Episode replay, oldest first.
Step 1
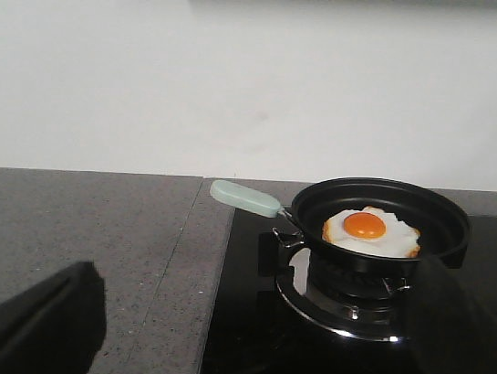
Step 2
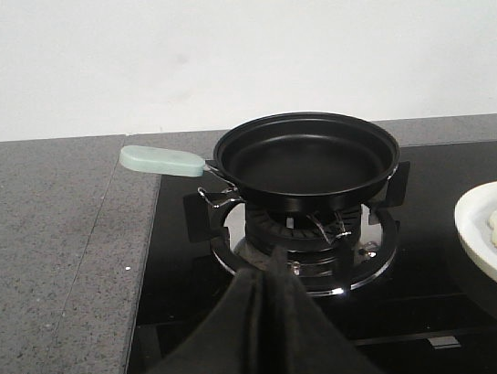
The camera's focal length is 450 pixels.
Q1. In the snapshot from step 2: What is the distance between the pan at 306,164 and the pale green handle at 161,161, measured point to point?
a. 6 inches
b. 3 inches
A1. a

